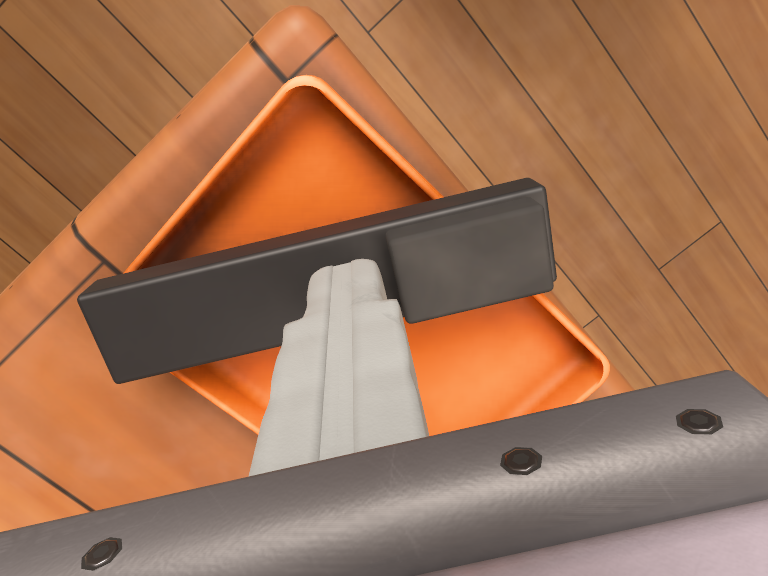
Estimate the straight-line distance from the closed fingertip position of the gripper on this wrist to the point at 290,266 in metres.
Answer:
0.024

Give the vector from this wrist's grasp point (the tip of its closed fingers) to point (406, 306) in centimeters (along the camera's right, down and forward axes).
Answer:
(1.8, 0.3, 0.2)

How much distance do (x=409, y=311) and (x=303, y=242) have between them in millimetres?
42

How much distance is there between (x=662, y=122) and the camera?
94.3 centimetres

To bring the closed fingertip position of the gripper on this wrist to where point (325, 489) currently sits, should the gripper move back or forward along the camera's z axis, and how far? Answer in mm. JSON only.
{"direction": "back", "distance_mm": 115}

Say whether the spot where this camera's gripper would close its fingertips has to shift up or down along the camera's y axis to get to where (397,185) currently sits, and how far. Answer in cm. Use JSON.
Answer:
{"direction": "up", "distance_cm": 4.2}

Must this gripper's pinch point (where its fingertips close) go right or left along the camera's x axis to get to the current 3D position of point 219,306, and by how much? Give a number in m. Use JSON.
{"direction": "left", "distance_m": 0.045}

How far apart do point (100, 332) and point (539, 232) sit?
14.9 cm

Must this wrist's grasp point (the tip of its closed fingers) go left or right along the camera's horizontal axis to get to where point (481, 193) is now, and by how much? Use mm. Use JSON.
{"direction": "right", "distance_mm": 44}

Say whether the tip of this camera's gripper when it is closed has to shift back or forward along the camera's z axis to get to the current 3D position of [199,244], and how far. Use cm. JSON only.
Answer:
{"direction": "forward", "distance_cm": 4.0}

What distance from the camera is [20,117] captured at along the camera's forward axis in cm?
87.6

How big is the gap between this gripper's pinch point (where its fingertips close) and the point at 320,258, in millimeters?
18

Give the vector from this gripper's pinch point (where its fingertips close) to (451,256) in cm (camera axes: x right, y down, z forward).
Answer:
(3.2, -1.3, -0.3)

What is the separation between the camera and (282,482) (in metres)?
0.073

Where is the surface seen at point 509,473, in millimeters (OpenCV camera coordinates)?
(14, 21, 66)

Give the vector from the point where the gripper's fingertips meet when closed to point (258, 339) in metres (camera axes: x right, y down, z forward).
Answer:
(-0.033, 0.015, 0.016)

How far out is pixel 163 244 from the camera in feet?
0.726

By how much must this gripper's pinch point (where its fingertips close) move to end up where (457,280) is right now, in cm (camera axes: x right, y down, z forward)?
(3.4, -0.5, 0.0)

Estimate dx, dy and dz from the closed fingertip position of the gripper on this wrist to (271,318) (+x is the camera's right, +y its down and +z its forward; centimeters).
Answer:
(-2.8, 0.7, 1.4)
